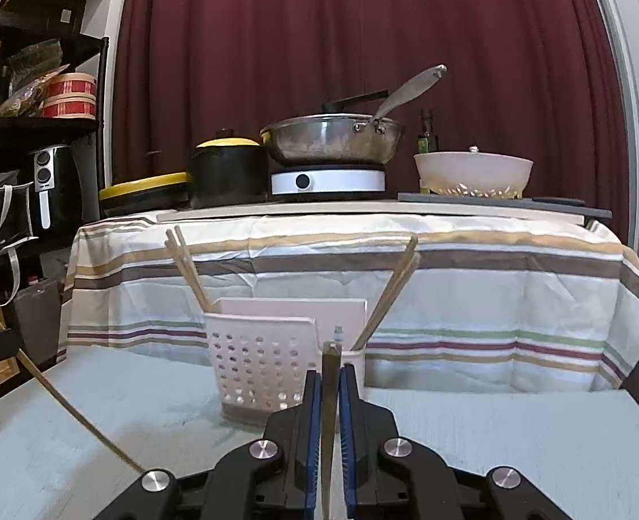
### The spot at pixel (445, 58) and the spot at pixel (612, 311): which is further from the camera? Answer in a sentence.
The spot at pixel (445, 58) is further.

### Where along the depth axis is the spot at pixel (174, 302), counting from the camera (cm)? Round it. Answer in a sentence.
It's about 66 cm away.

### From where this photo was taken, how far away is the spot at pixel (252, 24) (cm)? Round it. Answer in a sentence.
It's about 102 cm away.

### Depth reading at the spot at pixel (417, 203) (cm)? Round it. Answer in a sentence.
The camera is 59 cm from the spot at pixel (417, 203).

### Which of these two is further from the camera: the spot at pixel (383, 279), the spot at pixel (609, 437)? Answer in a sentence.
My answer is the spot at pixel (383, 279).

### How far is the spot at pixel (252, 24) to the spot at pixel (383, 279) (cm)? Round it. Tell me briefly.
Approximately 106 cm.

